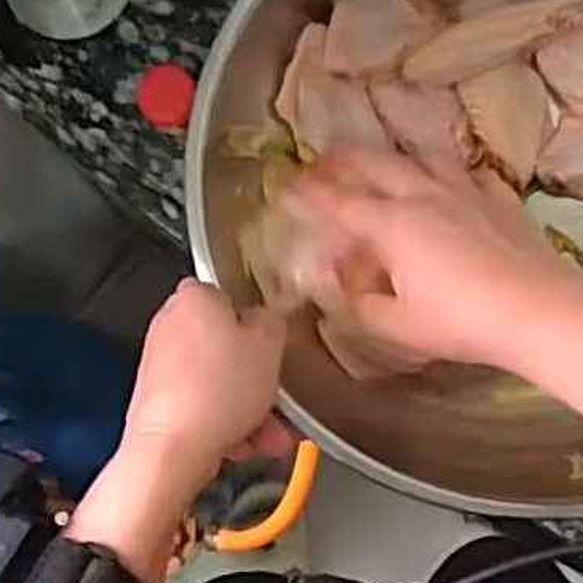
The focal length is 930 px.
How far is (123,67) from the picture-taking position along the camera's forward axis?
535mm

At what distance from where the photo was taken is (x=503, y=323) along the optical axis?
0.386 m

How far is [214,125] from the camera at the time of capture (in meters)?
0.460

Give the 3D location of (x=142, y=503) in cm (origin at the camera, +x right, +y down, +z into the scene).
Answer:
(-5.5, 7.9, 33.4)

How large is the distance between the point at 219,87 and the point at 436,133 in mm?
123

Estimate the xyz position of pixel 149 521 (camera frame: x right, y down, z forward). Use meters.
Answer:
(-0.053, 0.086, 0.335)

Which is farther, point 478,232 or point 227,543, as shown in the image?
point 227,543

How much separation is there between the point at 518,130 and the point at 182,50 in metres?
0.189

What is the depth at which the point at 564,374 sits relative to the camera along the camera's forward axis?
1.208 ft

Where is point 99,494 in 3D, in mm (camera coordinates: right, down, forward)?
(-72, 76, 335)

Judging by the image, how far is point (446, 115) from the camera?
50.9cm

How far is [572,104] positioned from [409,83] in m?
0.086

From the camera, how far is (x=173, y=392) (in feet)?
1.196

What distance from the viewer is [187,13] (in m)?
0.541

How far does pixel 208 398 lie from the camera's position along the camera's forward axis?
1.188ft

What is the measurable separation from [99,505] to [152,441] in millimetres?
32

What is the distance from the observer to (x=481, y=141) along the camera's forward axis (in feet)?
1.665

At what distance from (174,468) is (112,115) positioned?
25.5 cm

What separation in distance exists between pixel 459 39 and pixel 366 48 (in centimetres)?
4.8
